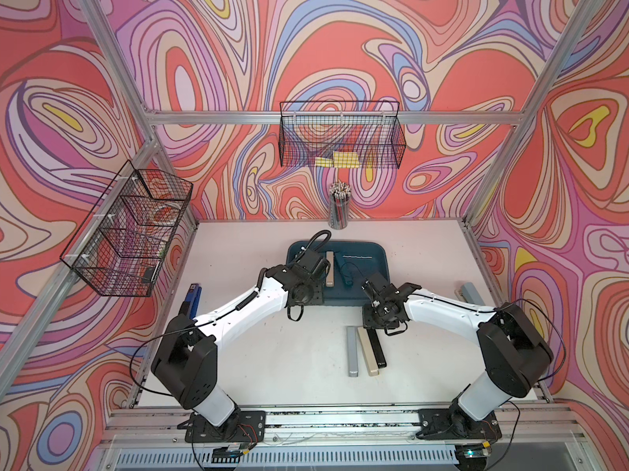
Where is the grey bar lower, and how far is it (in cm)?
(352, 332), 87.9 cm
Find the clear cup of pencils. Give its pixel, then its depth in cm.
(339, 203), 109.3 cm
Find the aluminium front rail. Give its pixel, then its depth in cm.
(297, 439), 73.9 cm
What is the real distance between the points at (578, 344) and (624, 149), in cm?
47.5
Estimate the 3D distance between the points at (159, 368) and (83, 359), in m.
0.387
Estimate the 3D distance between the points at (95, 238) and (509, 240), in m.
1.235
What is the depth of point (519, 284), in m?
0.962
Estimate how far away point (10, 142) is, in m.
0.522
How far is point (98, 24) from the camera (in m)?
0.706
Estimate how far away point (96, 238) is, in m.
0.679
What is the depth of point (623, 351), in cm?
63.0
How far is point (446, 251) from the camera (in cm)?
113.0
